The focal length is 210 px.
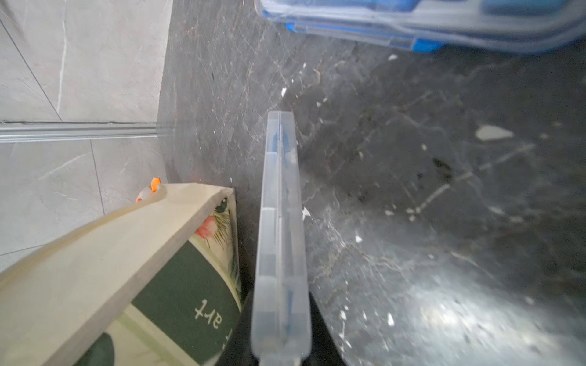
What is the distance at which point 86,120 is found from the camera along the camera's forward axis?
1.972 feet

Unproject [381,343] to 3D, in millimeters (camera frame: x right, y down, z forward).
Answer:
(59, 91, 125)

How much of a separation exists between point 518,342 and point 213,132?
1.012ft

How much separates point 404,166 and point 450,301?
6.1 cm

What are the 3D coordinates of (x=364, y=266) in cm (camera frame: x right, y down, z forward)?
(4.9, 4.8, 12.7)

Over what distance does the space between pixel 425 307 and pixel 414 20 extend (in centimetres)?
12.0

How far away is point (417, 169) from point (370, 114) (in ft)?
0.115

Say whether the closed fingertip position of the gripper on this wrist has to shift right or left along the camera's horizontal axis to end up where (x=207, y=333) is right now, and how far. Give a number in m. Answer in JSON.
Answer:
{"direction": "left", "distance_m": 0.068}

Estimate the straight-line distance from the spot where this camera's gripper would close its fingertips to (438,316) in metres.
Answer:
0.074

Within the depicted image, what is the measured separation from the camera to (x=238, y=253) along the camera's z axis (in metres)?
0.280

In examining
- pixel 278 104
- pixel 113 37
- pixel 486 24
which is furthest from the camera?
pixel 113 37

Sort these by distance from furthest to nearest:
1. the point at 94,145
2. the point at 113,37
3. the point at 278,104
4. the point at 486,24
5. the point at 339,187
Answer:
the point at 94,145
the point at 113,37
the point at 278,104
the point at 339,187
the point at 486,24

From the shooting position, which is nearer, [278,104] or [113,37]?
[278,104]

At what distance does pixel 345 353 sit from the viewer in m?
0.151

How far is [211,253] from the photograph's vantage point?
0.693 ft

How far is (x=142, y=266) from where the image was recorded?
165 mm

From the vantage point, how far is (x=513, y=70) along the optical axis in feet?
0.225

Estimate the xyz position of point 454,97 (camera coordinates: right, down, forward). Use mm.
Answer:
(67, -32, 81)

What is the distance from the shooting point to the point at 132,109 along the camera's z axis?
61.0cm

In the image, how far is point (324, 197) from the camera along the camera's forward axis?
0.471ft

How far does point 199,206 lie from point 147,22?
380 mm

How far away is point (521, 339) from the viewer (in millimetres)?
77

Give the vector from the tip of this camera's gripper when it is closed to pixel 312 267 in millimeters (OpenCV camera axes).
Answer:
(21, 13, 71)

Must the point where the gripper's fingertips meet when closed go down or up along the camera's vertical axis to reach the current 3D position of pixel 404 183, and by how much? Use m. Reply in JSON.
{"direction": "up", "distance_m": 0.051}

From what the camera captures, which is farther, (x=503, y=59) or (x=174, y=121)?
(x=174, y=121)

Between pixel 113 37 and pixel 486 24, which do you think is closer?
pixel 486 24

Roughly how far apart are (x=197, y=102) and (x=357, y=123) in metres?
0.283
